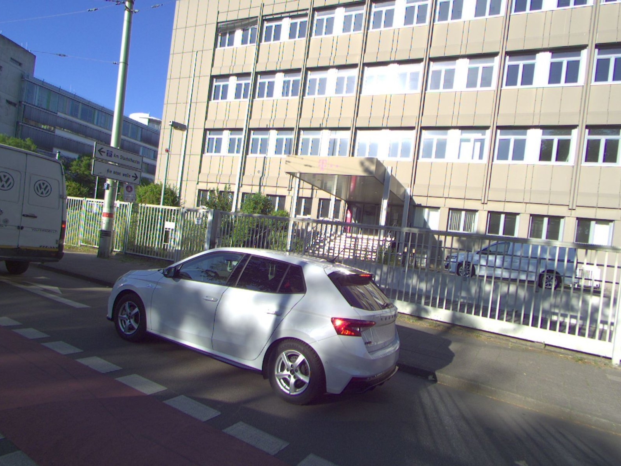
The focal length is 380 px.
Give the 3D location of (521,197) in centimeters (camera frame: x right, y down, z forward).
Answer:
(1301, -213, 2406)

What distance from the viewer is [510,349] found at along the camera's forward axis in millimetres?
7103

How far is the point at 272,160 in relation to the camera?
103ft

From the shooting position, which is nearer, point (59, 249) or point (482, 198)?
point (59, 249)

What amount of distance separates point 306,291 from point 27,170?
6957 millimetres

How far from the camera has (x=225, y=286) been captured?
14.2ft

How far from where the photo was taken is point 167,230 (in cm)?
1329

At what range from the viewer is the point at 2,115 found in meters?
57.9

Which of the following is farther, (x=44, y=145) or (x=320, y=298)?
(x=44, y=145)

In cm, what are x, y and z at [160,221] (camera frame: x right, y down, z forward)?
(-549, -38, 1392)

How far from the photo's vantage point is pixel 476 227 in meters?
25.3

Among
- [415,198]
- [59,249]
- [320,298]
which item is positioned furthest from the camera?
[415,198]

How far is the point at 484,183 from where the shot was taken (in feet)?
82.3

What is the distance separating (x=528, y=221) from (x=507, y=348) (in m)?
19.6

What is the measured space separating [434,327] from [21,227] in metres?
8.64

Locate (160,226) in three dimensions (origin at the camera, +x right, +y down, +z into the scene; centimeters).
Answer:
(-548, -21, 1384)

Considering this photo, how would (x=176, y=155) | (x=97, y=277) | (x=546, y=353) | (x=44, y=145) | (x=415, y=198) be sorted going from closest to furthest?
1. (x=546, y=353)
2. (x=97, y=277)
3. (x=415, y=198)
4. (x=176, y=155)
5. (x=44, y=145)

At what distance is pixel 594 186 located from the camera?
22763 mm

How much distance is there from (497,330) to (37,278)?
10081 millimetres

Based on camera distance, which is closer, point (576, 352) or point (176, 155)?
point (576, 352)

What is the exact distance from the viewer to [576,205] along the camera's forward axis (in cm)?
2294

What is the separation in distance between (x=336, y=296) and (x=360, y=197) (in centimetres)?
2207

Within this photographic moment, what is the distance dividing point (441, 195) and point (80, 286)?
2268 cm
